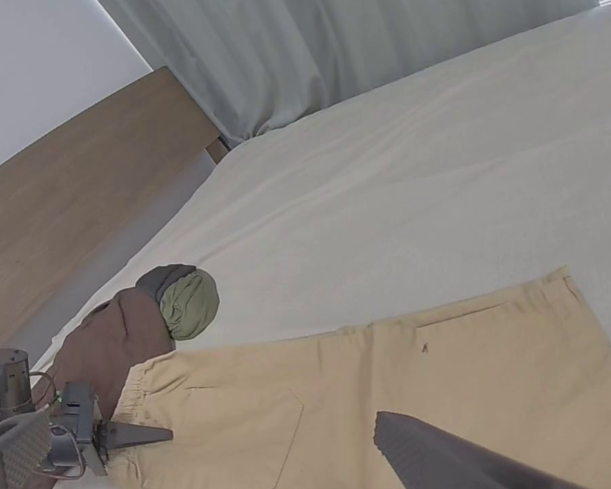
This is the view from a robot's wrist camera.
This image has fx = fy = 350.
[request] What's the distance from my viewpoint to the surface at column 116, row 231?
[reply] Approximately 1032 millimeters.
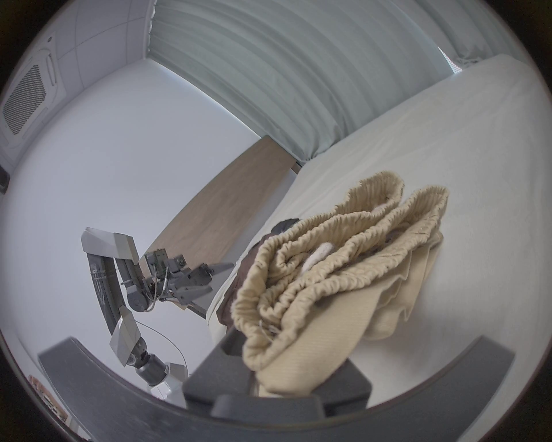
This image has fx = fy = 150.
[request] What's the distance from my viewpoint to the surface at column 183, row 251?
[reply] Approximately 800 millimeters.
